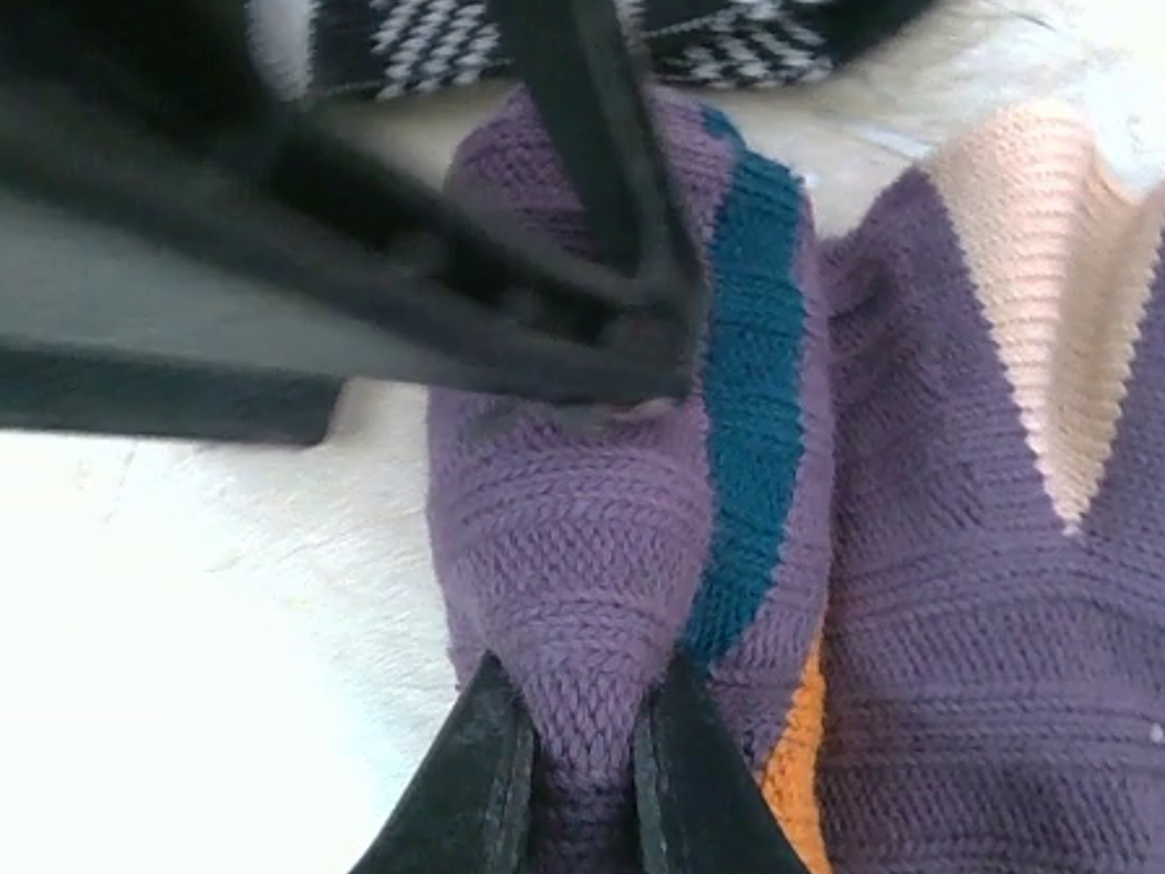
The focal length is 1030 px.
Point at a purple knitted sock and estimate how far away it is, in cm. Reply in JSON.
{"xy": [596, 550], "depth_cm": 8.2}
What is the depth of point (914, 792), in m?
0.099
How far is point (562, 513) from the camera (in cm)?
8.4
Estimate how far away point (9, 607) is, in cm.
13.0
